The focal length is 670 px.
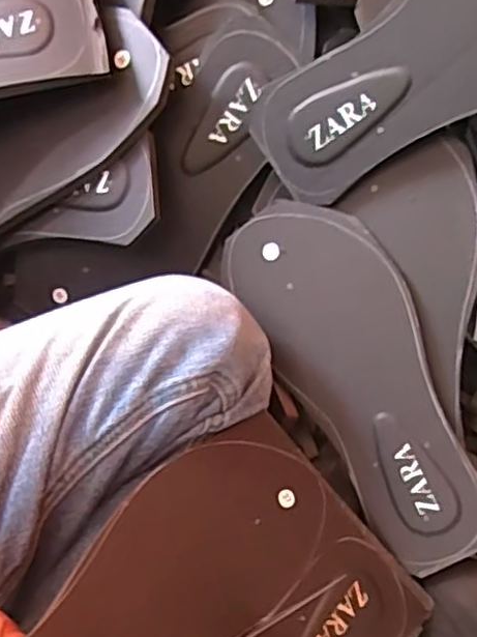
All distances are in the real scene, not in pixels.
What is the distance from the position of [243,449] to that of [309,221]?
156 mm

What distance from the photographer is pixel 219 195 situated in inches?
18.46

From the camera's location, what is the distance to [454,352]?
0.42 meters

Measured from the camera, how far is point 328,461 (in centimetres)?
44.7

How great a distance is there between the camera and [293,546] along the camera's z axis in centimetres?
37.5

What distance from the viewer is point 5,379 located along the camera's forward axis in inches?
14.58

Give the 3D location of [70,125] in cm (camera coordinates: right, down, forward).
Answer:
(-10.8, -12.1, 44.7)

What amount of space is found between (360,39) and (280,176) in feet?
0.30

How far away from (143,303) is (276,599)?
18.2cm

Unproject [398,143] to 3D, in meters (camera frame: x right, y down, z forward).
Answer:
(0.097, -0.103, 0.413)

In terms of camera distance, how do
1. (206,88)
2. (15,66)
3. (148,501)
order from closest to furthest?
(148,501)
(15,66)
(206,88)

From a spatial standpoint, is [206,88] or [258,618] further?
[206,88]

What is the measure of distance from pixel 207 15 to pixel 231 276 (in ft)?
0.55

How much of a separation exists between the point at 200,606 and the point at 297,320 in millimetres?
195

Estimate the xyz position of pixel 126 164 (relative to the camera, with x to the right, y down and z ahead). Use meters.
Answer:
(-0.071, -0.096, 0.441)

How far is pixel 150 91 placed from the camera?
16.67 inches

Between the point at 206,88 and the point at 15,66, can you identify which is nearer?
the point at 15,66

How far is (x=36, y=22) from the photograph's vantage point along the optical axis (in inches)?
16.59

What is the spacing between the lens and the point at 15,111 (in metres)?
0.46

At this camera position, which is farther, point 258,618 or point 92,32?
point 92,32

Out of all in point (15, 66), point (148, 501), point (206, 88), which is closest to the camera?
point (148, 501)

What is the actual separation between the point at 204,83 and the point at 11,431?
25.6 cm

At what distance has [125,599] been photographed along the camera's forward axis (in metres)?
0.32
